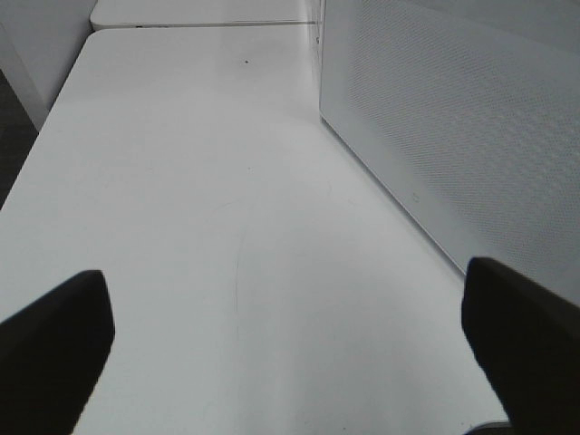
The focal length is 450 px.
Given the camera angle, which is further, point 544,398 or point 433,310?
point 433,310

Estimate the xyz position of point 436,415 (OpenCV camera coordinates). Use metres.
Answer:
(0.109, 0.160, 0.332)

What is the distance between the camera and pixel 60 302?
0.323 feet

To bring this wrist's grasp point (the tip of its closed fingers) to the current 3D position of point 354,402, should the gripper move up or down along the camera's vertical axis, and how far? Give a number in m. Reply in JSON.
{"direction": "down", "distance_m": 0.123}

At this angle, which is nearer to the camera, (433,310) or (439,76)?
(439,76)

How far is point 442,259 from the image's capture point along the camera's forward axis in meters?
0.42

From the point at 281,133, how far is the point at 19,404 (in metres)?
0.47

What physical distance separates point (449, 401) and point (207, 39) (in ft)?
1.85

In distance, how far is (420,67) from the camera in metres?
0.35

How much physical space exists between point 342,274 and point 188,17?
0.51m

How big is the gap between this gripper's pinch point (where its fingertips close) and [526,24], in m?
0.23

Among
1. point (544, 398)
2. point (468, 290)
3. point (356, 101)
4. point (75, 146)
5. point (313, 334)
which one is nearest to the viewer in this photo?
point (544, 398)

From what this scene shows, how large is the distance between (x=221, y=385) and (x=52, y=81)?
45.6 cm

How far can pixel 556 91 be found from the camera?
0.26 meters

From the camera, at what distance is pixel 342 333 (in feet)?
1.23

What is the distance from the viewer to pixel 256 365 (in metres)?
0.36

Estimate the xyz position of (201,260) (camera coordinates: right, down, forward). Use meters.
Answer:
(-0.082, 0.059, 0.422)

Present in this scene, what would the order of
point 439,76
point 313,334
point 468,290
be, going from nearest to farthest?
point 468,290, point 439,76, point 313,334

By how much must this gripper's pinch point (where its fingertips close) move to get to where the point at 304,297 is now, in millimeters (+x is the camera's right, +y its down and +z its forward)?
(15, 57, 274)

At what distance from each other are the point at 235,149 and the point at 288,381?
0.876 feet

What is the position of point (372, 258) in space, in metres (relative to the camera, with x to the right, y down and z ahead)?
(0.078, 0.057, 0.419)

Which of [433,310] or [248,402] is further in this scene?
[433,310]

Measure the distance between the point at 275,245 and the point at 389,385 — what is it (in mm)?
158

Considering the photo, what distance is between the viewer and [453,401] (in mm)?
339

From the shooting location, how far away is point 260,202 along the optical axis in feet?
1.53

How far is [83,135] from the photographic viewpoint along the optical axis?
1.765 feet

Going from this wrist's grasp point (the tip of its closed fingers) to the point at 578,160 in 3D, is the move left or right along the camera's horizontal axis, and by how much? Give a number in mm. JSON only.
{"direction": "right", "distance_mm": 166}
